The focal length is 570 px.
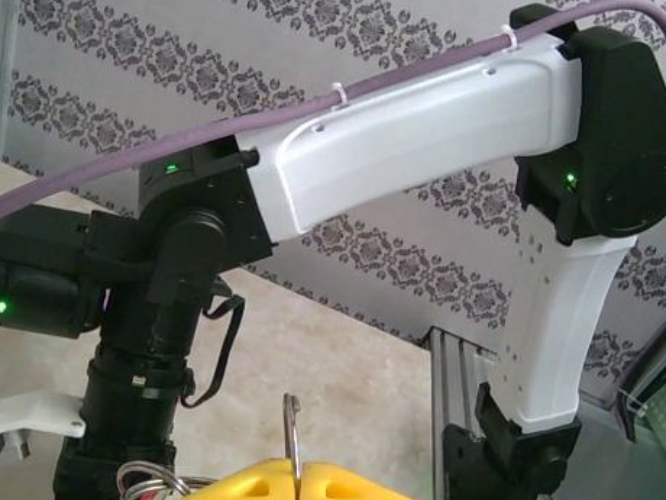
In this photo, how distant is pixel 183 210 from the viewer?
0.913ft

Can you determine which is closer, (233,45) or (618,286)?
(233,45)

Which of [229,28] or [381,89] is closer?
[381,89]

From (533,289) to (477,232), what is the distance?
0.377 metres

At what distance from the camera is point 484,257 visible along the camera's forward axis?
2.633 ft

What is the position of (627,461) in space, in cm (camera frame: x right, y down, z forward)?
(38.3, 27.5, 74.7)

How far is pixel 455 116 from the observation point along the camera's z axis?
300 millimetres

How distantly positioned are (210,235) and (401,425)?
431 mm

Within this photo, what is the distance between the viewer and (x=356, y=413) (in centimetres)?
62.0

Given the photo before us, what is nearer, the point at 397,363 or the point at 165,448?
the point at 165,448

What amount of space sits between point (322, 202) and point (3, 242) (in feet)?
0.547

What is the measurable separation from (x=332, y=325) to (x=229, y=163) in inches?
19.59

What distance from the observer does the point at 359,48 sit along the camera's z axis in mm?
719

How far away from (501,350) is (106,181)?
24.78 inches

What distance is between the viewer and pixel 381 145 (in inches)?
11.69

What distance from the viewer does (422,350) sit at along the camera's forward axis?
0.787m

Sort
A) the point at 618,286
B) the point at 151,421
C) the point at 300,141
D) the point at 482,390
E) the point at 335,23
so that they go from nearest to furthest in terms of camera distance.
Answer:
the point at 300,141
the point at 151,421
the point at 482,390
the point at 335,23
the point at 618,286

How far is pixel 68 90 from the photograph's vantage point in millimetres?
796

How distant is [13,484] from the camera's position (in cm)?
39.4

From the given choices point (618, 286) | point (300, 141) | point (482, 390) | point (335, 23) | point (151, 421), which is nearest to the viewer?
point (300, 141)

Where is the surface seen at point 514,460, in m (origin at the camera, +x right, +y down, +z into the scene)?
(0.156, 0.180, 0.488)

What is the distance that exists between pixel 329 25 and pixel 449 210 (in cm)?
28.3

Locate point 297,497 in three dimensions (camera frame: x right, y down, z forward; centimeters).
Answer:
(-0.5, 3.4, 7.5)
